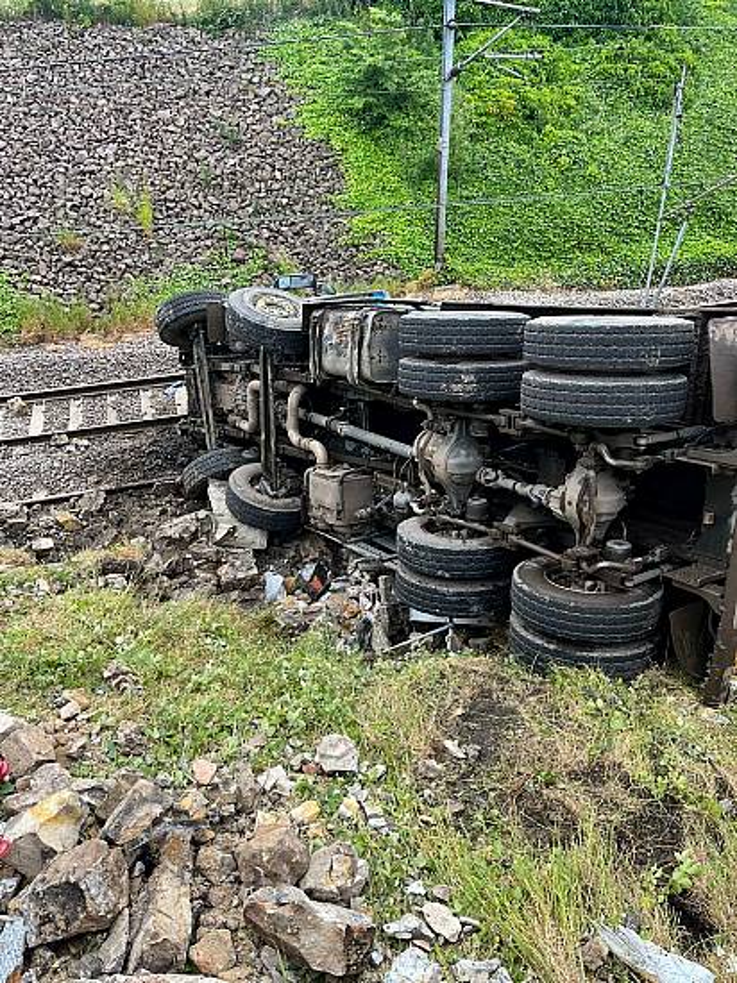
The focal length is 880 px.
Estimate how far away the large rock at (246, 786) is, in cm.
325.2
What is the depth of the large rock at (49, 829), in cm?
281.4
